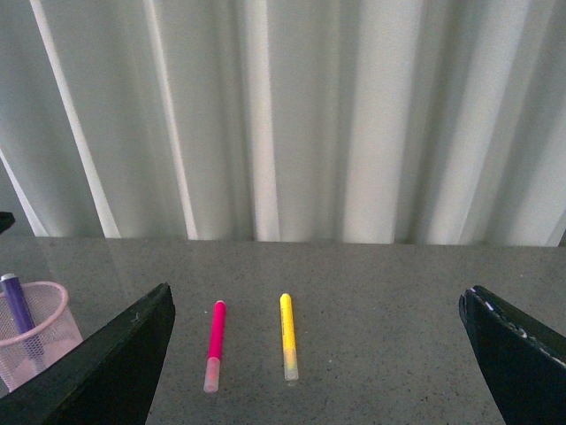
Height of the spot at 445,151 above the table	17.3 centimeters
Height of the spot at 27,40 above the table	34.1 centimeters
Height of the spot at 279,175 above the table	13.3 centimeters
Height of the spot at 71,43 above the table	33.9 centimeters
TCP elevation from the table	28.8 centimeters
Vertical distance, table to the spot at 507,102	25.0 centimeters
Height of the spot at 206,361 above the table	0.0 centimeters
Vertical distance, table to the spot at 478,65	30.4 centimeters
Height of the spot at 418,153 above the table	16.0 centimeters
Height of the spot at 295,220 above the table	4.0 centimeters
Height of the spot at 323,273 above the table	0.0 centimeters
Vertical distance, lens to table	35.6 centimeters
